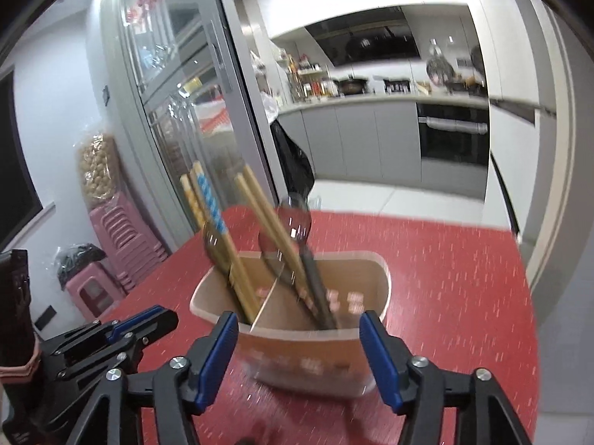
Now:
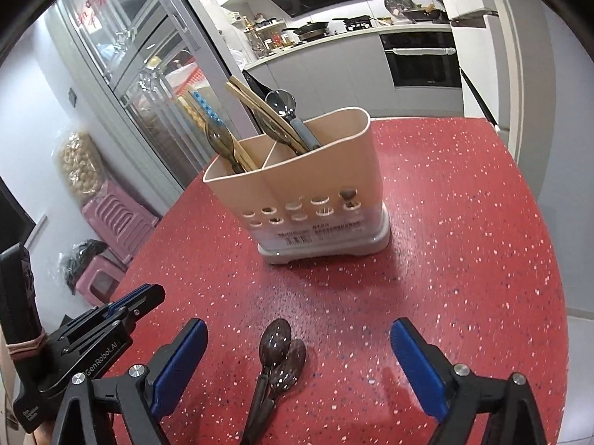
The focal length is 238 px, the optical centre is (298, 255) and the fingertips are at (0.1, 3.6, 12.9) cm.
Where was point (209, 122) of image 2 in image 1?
[210, 221]
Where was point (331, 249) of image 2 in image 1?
[313, 389]
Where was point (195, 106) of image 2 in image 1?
[198, 195]
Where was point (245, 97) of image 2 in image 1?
[253, 201]
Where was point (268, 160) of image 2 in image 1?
[268, 301]
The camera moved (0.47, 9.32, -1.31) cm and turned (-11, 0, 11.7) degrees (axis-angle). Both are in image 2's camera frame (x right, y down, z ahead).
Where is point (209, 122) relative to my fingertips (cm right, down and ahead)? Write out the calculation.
Same point in image 1: (210, 221)
Lens distortion: too large to triangulate
Depth by eye: about 21.7 cm
Right of the camera: about -9.7 cm
Down from the camera: about -14.6 cm
From the fingertips = (right, down, depth) - fingertips = (-9.7, -14.6, 21.7) - (0.1, 3.6, 12.9) = (-9.8, -18.2, 8.8) cm
Would the fingertips close on that exact spot? no
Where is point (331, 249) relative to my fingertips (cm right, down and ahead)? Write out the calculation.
Same point in image 1: (313, 389)
Lens distortion: too large to triangulate
Depth by eye: about 24.1 cm
Right of the camera = (x - centre x) * depth / focal length = (331 - 298) * 24.1 / 238 = 3.3 cm
Down from the camera = (y - centre y) * depth / focal length = (249 - 255) * 24.1 / 238 = -0.6 cm
From the fingertips = (right, down, depth) - fingertips = (3.3, -0.6, 24.1) - (0.1, 3.6, 12.9) = (3.2, -4.2, 11.2) cm
Would the fingertips close on that exact spot? no
